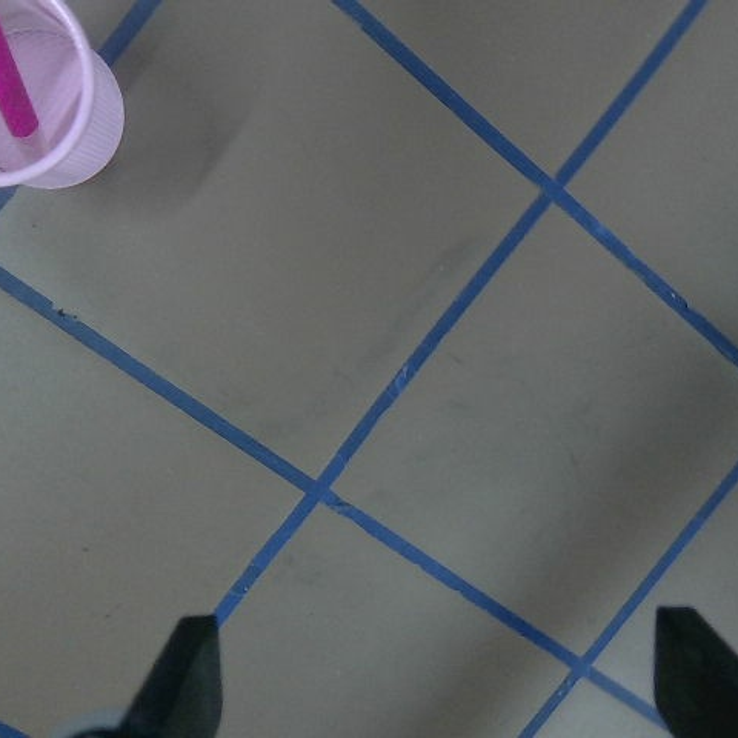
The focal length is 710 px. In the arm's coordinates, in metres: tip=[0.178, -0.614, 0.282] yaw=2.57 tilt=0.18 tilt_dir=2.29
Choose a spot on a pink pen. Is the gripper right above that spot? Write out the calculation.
Pink pen: pixel (2, 80)
Going straight down, the gripper lands at: (318, 398)
Offset right in the image ~ -0.133 m
Offset up in the image ~ 0.158 m
Image right, in the arm's axes = (cos(yaw), sin(yaw)) = (cos(2.57), sin(2.57)) = (-0.841, 0.541)
Image up, in the arm's axes = (-sin(yaw), cos(yaw)) = (-0.541, -0.841)
Move = offset right * image right + offset up * image up = -0.133 * (-0.841, 0.541) + 0.158 * (-0.541, -0.841) = (0.026, -0.205) m
Target = tip + move = (0.178, -0.614) + (0.026, -0.205) = (0.204, -0.819) m
Distance to move = sqrt(0.026**2 + (-0.205)**2) = 0.207 m
Lined up (within 0.02 m)? 0.207 >= 0.02, so no
